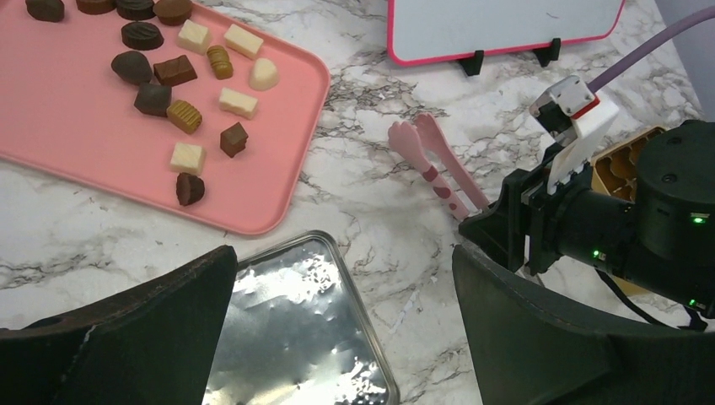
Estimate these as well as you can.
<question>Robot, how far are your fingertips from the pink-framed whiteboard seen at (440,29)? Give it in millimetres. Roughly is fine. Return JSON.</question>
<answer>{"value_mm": 382}</answer>
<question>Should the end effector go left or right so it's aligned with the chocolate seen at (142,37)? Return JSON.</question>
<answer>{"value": "left"}</answer>
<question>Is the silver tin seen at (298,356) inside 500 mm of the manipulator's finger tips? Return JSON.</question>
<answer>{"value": true}</answer>
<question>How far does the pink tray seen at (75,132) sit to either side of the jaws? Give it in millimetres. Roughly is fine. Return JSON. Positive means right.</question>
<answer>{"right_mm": -244}</answer>
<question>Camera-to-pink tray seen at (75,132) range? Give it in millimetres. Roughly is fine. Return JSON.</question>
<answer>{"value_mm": 319}</answer>
